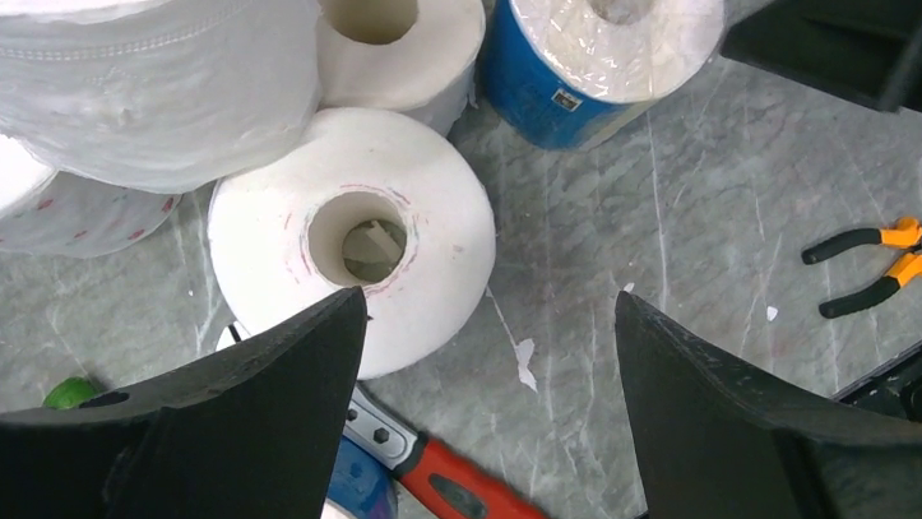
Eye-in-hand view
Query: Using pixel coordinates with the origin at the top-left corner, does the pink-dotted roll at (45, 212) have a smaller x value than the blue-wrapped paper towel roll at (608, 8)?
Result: yes
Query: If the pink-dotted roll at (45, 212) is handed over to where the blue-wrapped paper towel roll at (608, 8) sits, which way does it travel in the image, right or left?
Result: right
